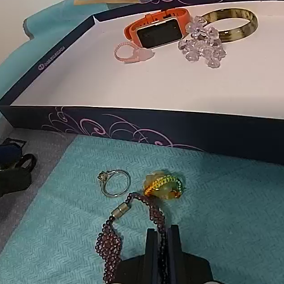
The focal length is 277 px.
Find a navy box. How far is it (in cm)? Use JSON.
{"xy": [202, 145], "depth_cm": 14.9}
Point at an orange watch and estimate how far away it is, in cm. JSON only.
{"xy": [157, 32], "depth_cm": 24.2}
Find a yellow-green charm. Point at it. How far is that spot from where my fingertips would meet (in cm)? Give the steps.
Where the fingertips would meet: pixel (160, 244), depth ≈ 12.9 cm
Yellow-green charm: pixel (164, 188), depth ≈ 13.9 cm
Forward = object depth − fingertip depth = 13.9 − 12.9 = 1.0 cm
Right of the fingertips ≈ 0.2 cm
Down from the fingertips ≈ -2.6 cm
Distance = √(forward² + right² + down²) = √(1.0² + 0.2² + (-2.6)²) = 2.8 cm
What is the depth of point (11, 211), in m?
0.19
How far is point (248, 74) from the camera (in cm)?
18.2
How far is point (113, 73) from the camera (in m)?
0.25
